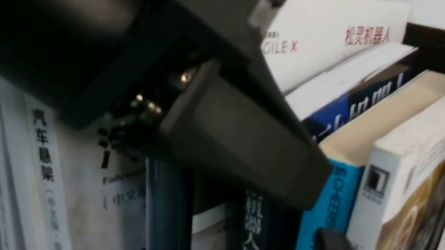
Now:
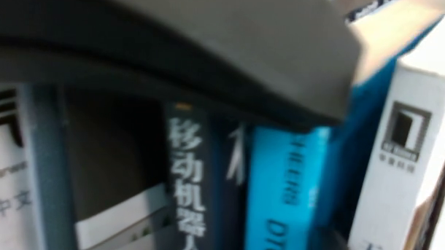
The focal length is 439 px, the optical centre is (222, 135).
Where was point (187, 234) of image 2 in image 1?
[249, 231]
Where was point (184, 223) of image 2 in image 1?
[248, 224]
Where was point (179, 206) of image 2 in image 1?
[246, 213]
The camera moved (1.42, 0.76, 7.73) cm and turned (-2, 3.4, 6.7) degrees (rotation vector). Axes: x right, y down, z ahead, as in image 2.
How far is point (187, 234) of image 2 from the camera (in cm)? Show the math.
In image 1: (249, 231)
Lens distortion: small
With the camera's turn undone = (249, 231) rotated by (2, -3.4, -6.7) degrees = (233, 213)
Shift in x = 233 − 187 = 46 px
Pixels from centre = 233 − 222 = 11 px
Depth = (focal length × move right − pixels from centre × move ahead) / shift = (439 × 1.42 − 11 × 7.73) / 46 = (623.38 − 85.03) / 46 = 538.35 / 46 = 11.7 cm
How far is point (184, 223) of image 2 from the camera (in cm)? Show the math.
In image 1: (248, 224)
Lens distortion: small
With the camera's turn undone = (248, 224) rotated by (2, -3.4, -6.7) degrees = (231, 206)
Shift in x = 231 − 184 = 47 px
Pixels from centre = 231 − 222 = 9 px
Depth = (focal length × move right − pixels from centre × move ahead) / shift = (439 × 1.42 − 9 × 7.73) / 47 = (623.38 − 69.57) / 47 = 553.81 / 47 = 11.8 cm
